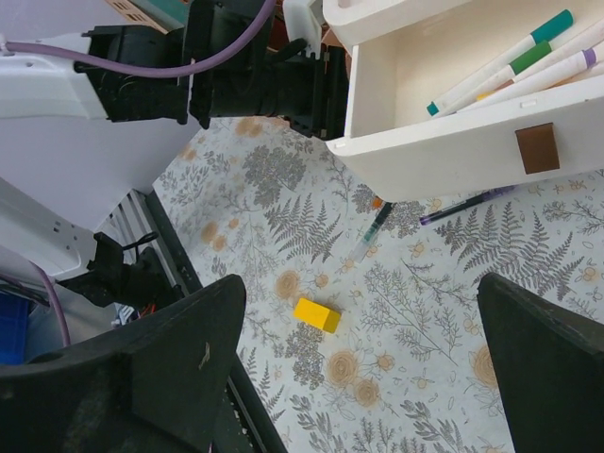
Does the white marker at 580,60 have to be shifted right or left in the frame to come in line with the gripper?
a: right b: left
b
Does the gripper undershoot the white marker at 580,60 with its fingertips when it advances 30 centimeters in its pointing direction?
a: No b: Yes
a
